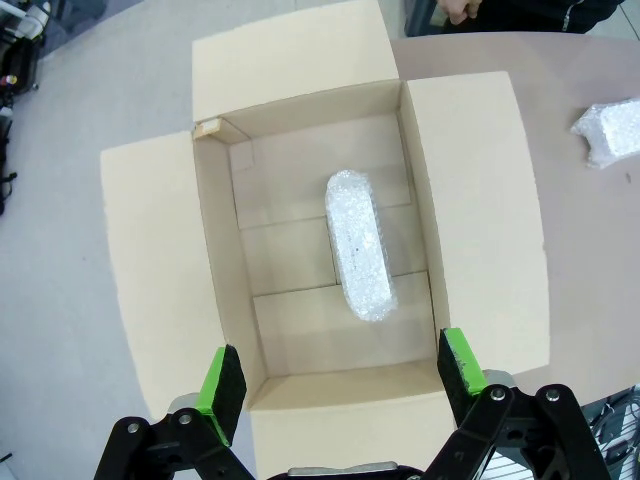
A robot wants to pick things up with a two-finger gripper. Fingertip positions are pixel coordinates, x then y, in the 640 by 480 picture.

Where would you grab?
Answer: [[329, 254], [391, 239]]

